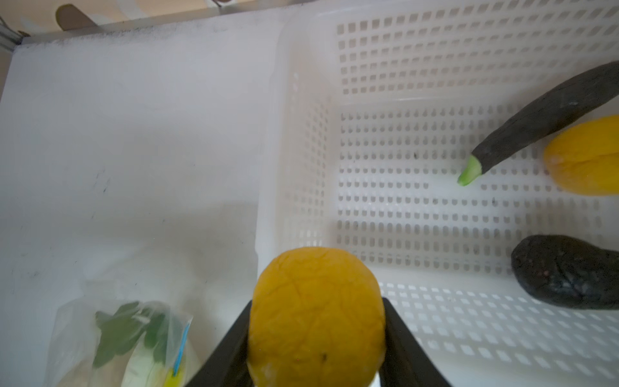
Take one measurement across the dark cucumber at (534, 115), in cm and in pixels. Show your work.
Actual span ≈ 3.2 cm
Edges: (528, 104), (546, 135)
Apparent span = sqrt((546 - 528)^2 + (135 - 104)^2) = 36 px
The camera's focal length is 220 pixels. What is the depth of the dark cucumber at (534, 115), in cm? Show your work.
Distance from the camera = focal length * actual span / apparent span = 220 * 3.2 / 36 = 19.6 cm
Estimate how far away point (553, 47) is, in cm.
18.9
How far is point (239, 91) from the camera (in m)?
0.320
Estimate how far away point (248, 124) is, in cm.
30.8
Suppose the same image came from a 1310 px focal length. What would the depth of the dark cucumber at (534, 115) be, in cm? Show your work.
Distance from the camera = focal length * actual span / apparent span = 1310 * 3.2 / 36 = 116.4 cm
